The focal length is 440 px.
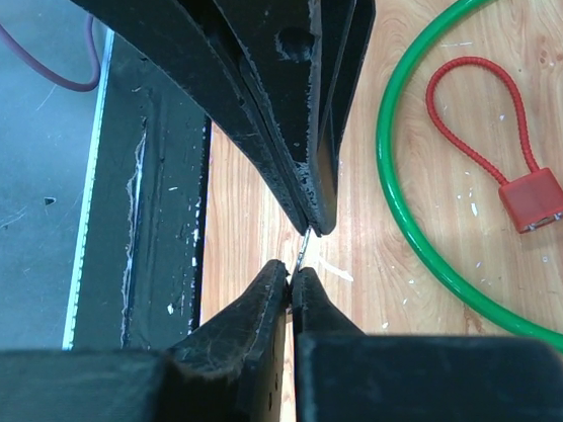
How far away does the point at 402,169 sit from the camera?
1.041ft

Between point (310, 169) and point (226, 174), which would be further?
point (226, 174)

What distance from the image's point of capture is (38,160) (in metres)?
0.464

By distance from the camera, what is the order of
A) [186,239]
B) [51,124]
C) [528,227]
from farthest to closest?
[51,124], [186,239], [528,227]

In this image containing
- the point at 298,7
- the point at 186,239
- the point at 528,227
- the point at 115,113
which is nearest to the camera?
the point at 298,7

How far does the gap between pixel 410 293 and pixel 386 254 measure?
1.27 inches

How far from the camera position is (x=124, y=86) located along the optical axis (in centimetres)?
44.6

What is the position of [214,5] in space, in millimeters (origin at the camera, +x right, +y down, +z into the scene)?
(-13, -41, 87)

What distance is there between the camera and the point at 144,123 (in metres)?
0.422

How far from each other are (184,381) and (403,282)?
27.3 centimetres

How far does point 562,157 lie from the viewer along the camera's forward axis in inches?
10.96

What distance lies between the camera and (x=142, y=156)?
41.2 centimetres

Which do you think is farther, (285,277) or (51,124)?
(51,124)

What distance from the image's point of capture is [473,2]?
324 mm

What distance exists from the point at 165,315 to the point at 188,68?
0.972 ft

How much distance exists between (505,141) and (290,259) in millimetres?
177

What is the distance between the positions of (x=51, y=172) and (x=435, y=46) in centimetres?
38.3

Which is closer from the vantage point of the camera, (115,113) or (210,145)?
(210,145)

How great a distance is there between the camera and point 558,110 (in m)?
0.287

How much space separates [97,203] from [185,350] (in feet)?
1.224

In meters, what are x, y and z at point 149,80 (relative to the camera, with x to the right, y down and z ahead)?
(-0.128, -0.127, 0.435)

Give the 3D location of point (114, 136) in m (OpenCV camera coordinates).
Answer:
(-0.161, -0.072, 0.433)

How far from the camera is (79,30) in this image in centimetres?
49.9
